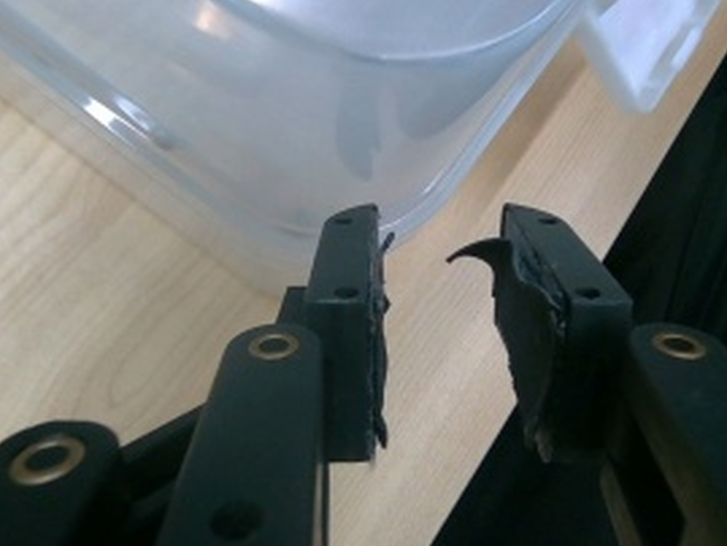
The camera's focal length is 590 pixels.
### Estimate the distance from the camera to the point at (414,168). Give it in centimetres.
25.4 centimetres.

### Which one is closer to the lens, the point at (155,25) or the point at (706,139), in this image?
The point at (155,25).

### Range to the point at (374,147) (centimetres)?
25.2 centimetres.

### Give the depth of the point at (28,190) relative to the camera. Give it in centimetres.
22.8 centimetres.

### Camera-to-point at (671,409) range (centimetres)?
6.2 centimetres.

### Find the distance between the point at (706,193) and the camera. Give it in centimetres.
28.7 centimetres.

